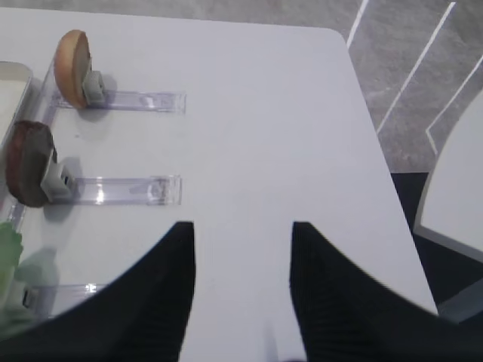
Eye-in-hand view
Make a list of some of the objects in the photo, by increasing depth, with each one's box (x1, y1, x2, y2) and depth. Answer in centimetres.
- green lettuce: [0, 222, 23, 296]; 32.8 cm
- dark brown patty: [5, 121, 57, 207]; 35.0 cm
- clear plastic holder: [32, 284, 106, 321]; 35.0 cm
- brown bread slice: [54, 29, 91, 109]; 42.2 cm
- clear plastic holder: [51, 176, 181, 205]; 43.6 cm
- white tray: [0, 62, 32, 222]; 51.1 cm
- clear plastic holder: [57, 90, 186, 114]; 51.8 cm

